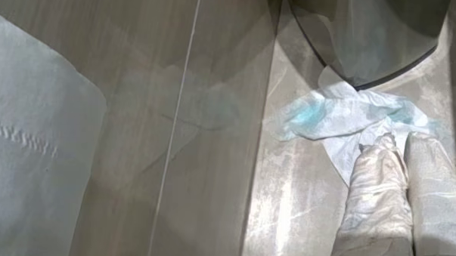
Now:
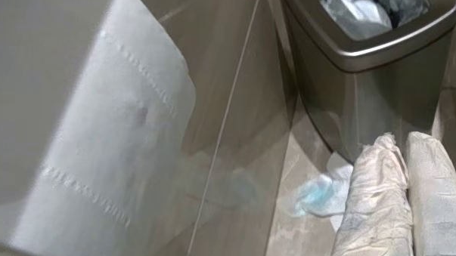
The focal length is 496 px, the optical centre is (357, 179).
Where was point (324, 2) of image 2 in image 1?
out of view
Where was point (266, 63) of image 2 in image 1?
out of view
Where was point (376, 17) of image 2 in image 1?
out of view
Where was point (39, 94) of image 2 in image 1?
out of view
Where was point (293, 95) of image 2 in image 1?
out of view
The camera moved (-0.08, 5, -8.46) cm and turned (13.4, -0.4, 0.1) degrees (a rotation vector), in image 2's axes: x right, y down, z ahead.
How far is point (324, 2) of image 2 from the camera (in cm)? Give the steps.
Match in image 1: out of view, so can't triangulate
Depth by eye ≈ 67.2 cm
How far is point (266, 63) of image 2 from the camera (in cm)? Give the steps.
Match in image 1: out of view, so can't triangulate
Depth by eye ≈ 69.4 cm
